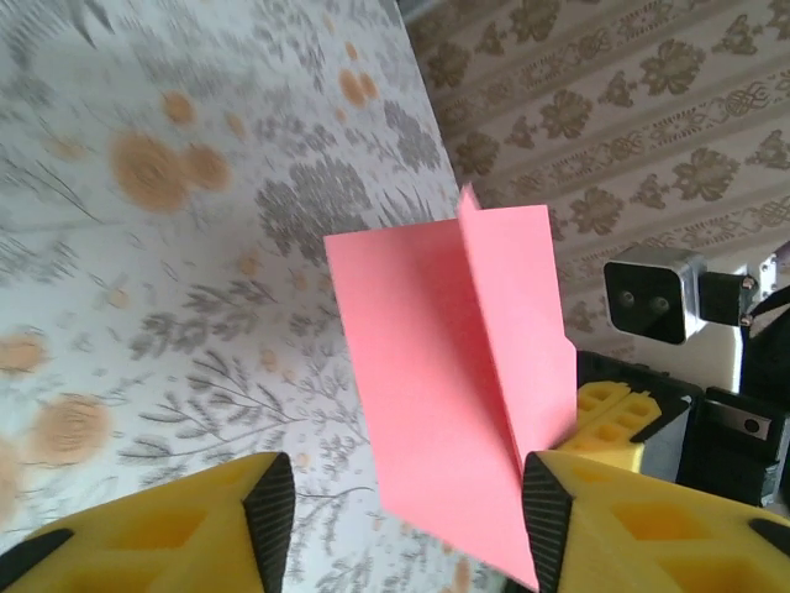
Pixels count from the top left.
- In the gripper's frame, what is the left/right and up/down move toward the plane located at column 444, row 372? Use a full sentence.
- Aligning the claw with the plane located at column 444, row 372 in the end effector's frame takes 14 mm to the right and 24 mm down.
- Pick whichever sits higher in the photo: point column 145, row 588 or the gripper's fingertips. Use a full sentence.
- The gripper's fingertips are higher in the photo.
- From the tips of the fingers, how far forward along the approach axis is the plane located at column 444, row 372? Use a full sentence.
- The along-axis distance from the fingertips to the plane located at column 444, row 372 works out to 69 mm.
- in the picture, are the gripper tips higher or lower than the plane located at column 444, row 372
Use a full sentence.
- In the picture, the gripper tips appear lower than the plane located at column 444, row 372.
